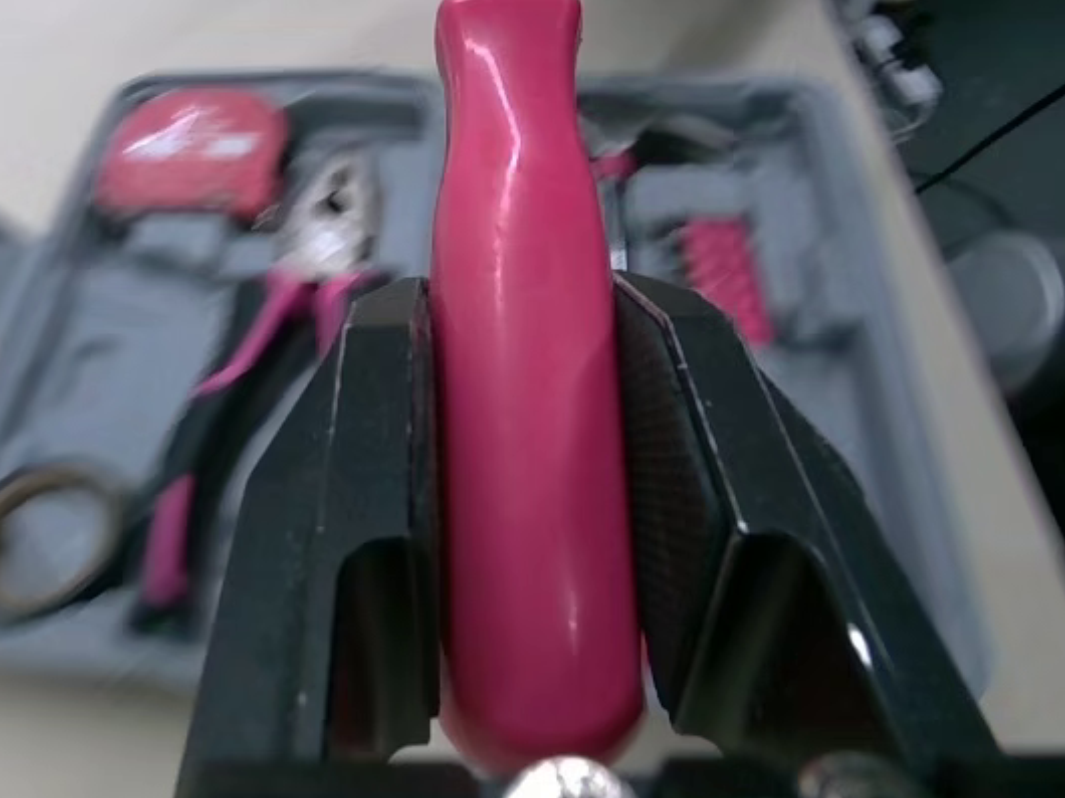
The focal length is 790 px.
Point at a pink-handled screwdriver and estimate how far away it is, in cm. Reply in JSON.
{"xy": [541, 618], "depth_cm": 7.0}
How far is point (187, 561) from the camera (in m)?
0.179
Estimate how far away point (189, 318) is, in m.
0.226
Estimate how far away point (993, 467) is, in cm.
19.2
